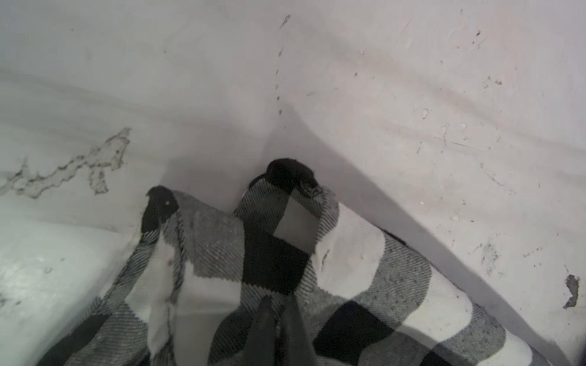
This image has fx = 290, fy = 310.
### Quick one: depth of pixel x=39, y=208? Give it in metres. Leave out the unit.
0.105

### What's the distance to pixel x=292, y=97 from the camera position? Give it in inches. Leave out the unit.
5.3

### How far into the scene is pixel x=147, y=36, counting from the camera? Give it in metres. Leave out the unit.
0.107

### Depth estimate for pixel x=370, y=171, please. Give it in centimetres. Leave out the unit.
16.1

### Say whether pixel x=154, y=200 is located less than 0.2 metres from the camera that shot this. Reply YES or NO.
YES

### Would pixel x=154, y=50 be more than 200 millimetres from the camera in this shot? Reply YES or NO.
NO

